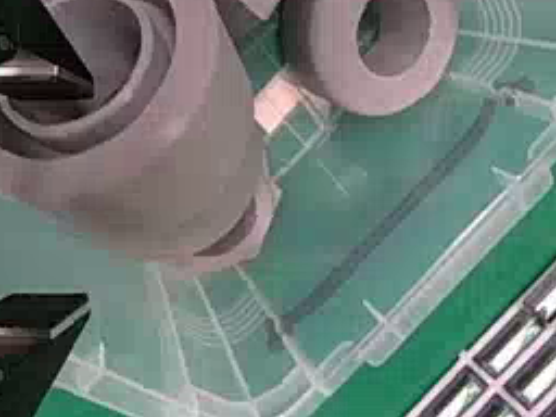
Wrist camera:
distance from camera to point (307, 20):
242 mm
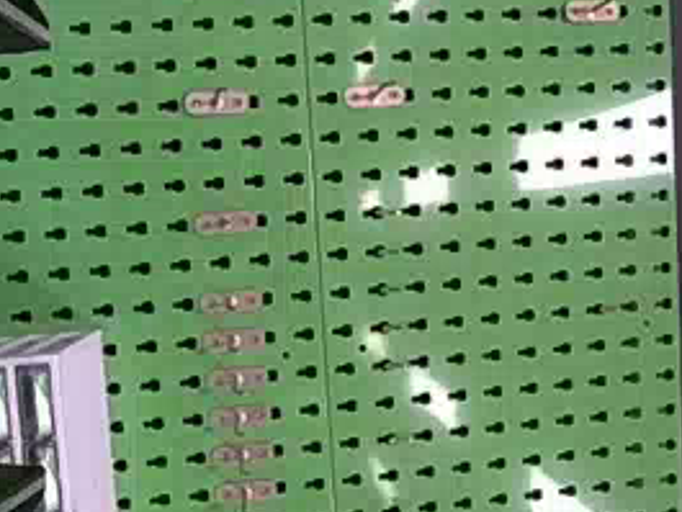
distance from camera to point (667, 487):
800 mm
